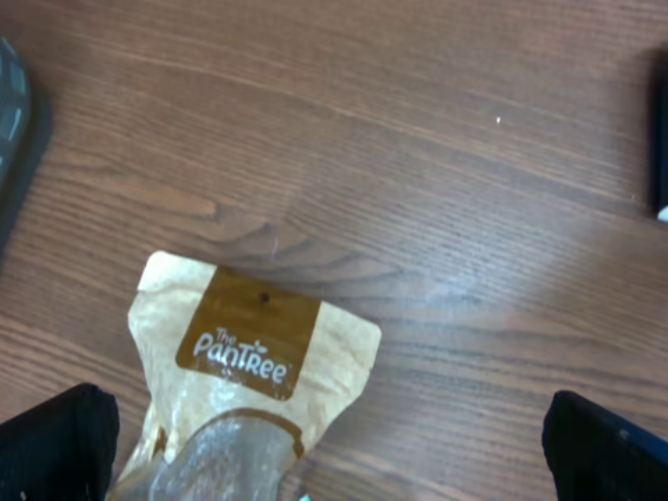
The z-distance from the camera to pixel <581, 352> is 11.4 inches.
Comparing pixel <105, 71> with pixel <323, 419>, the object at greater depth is pixel <105, 71>.
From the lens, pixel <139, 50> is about 12.8 inches away.
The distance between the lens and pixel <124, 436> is 11.5 inches.
